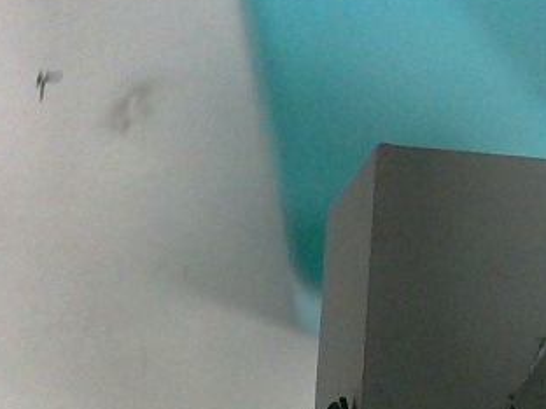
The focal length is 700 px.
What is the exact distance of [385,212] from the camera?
95 millimetres

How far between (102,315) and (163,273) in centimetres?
3.3

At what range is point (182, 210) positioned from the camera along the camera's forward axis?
1.120ft

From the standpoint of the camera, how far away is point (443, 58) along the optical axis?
37.7 cm

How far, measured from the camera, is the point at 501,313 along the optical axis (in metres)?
0.090

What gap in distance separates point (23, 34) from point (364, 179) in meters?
0.320

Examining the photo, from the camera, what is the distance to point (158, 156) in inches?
13.88

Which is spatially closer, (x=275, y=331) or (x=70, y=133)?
(x=275, y=331)

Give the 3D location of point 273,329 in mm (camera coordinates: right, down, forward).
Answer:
(1, 57, 318)

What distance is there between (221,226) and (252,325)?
0.051 metres

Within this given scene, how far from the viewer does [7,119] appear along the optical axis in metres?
0.359

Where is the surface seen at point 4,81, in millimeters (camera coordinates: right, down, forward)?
(-133, -61, 368)

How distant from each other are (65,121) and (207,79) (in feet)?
0.240

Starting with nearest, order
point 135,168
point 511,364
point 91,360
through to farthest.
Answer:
point 511,364 < point 91,360 < point 135,168

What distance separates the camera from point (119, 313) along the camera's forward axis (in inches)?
12.59

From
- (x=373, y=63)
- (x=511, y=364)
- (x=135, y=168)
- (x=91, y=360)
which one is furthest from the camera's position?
(x=373, y=63)

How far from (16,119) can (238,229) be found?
12.3 centimetres

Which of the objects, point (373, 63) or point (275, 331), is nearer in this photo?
point (275, 331)

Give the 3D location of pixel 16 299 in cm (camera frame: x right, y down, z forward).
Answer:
(-11.4, 4.3, 32.1)

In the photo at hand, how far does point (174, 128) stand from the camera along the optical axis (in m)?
0.359

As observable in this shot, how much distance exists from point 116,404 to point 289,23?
0.213m

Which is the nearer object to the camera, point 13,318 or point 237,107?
point 13,318

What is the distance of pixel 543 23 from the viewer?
0.391 metres
